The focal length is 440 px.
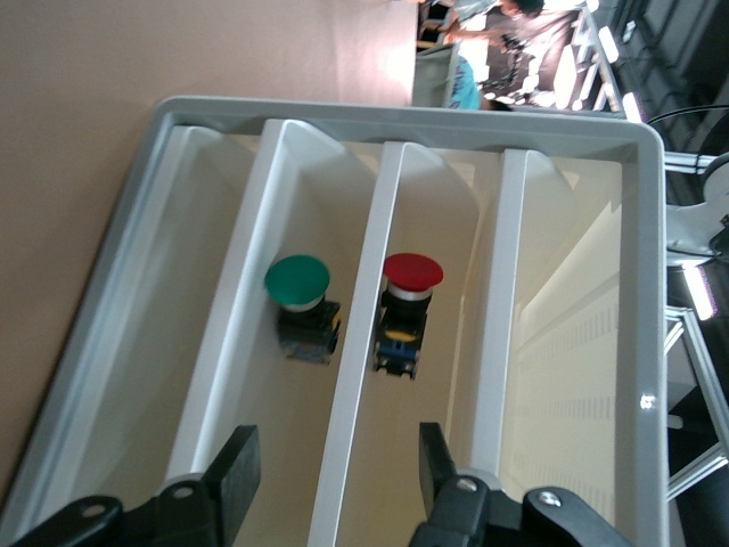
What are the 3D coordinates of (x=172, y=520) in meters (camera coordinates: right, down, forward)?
(-0.044, 0.055, 0.099)

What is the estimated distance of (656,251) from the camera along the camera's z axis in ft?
0.677

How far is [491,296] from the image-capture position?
212 millimetres

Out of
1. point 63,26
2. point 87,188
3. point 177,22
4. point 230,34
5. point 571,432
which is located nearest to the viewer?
point 63,26

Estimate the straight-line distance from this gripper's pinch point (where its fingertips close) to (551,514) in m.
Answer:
0.084

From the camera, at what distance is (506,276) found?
213mm

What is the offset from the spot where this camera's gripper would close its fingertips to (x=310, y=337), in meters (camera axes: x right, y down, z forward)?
(-0.027, -0.024, 0.123)

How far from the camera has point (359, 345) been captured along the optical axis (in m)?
0.220

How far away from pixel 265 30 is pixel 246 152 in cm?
18.5

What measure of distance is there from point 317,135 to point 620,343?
0.192 m

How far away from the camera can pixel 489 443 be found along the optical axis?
19.1cm

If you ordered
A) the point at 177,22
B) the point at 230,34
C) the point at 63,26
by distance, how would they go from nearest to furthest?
the point at 63,26 → the point at 177,22 → the point at 230,34

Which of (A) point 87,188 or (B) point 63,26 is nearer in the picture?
(B) point 63,26

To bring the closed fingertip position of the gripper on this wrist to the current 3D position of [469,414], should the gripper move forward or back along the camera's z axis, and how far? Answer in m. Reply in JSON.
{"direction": "forward", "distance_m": 0.036}

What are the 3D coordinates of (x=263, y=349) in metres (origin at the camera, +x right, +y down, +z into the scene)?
(-0.065, 0.044, 0.275)

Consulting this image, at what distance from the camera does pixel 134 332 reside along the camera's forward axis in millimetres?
250

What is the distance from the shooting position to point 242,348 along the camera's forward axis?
0.791 feet

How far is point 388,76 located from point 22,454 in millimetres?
937

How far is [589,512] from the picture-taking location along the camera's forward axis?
3.94 inches

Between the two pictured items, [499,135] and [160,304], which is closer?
[499,135]

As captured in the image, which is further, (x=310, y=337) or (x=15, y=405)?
(x=310, y=337)

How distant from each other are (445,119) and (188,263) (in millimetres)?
183

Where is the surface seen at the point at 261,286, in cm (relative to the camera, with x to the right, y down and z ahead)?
(-6.2, 0.5, 25.7)

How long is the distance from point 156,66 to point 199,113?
0.145ft

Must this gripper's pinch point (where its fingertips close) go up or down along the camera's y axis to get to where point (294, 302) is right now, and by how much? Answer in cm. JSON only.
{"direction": "up", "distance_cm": 4.8}

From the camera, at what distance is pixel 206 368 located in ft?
0.687

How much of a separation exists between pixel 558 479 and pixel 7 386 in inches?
11.71
